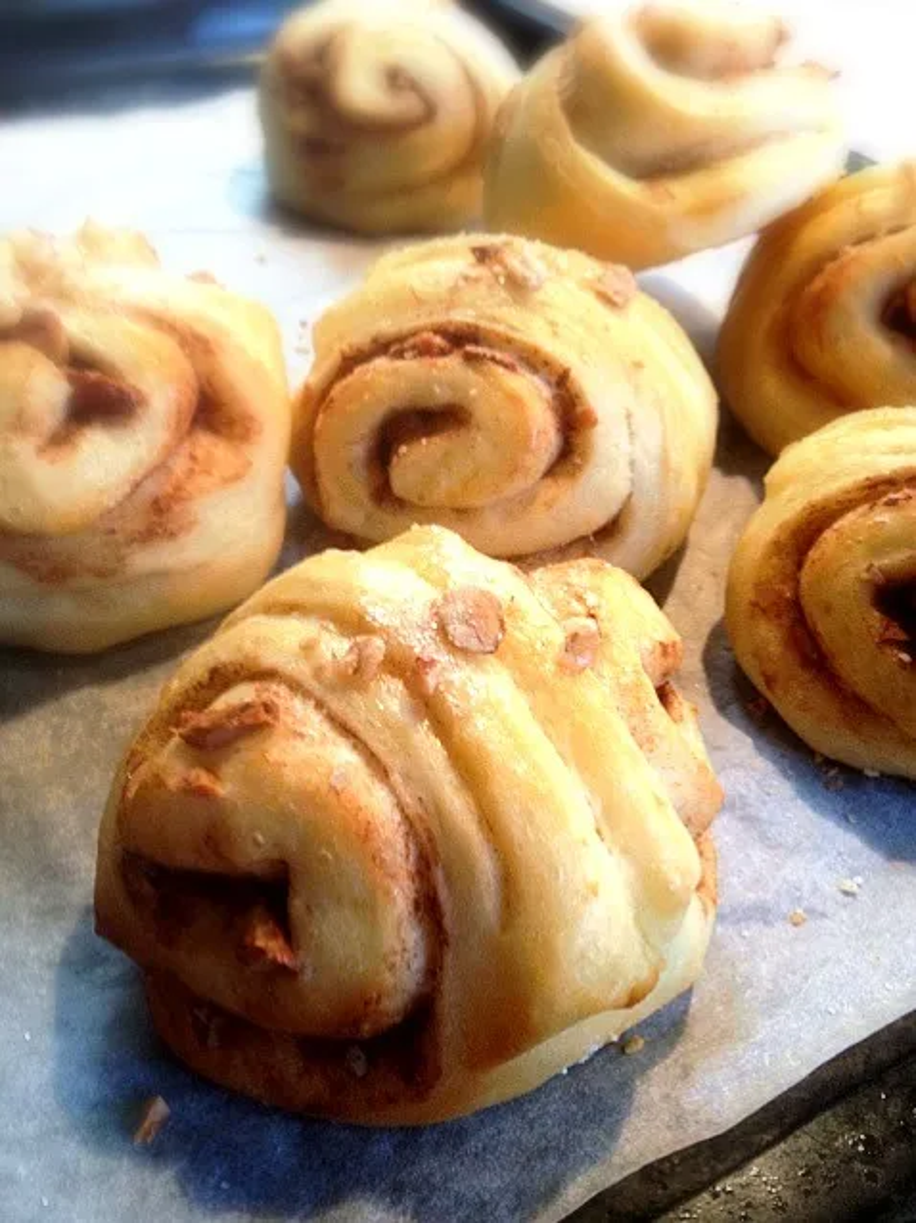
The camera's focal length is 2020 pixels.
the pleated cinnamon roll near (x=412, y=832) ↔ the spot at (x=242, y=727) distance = 26 mm.
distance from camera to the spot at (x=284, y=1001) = 263 mm.
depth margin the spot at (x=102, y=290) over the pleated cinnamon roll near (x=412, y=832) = 81 mm.
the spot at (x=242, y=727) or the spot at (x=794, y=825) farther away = The spot at (x=794, y=825).
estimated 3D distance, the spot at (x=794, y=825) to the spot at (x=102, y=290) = 146 mm.
